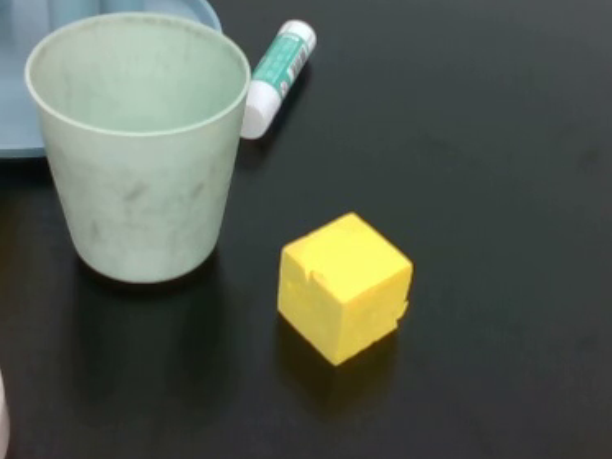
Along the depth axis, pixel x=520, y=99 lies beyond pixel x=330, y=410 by seventeen centimetres.
